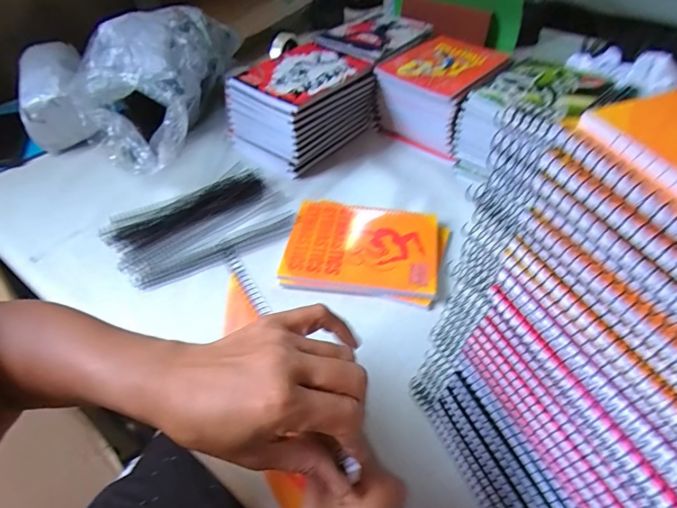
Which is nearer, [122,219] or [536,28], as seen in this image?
[122,219]

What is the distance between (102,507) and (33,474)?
0.415ft

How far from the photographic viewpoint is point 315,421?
0.658 feet

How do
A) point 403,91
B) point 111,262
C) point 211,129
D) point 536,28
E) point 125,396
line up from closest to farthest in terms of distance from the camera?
1. point 125,396
2. point 111,262
3. point 403,91
4. point 211,129
5. point 536,28

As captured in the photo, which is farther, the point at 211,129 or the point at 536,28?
the point at 536,28

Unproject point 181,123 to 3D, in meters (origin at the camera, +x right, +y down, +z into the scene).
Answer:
(-0.202, -0.168, 0.535)

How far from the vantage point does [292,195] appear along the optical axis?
64.2 cm

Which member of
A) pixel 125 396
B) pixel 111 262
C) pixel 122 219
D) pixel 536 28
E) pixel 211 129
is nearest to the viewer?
pixel 125 396

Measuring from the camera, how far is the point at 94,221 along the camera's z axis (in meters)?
0.603

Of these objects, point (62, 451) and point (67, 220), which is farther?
point (67, 220)

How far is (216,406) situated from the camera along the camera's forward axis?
205mm

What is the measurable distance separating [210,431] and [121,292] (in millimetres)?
394

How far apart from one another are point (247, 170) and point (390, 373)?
15.35 inches

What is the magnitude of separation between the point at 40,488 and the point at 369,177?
0.634 m

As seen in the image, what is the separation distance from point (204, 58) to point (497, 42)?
55.6 cm

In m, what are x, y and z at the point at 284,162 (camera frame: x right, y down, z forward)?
(-0.087, -0.147, 0.662)

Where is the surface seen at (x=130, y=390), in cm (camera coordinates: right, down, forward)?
(-11.5, 7.6, 22.6)

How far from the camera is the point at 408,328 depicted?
1.535 feet

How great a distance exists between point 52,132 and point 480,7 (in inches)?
31.46

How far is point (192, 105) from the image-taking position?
2.112 feet

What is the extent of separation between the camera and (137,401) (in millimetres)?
222

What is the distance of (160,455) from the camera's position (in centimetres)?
54.0

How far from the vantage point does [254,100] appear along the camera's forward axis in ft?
2.107
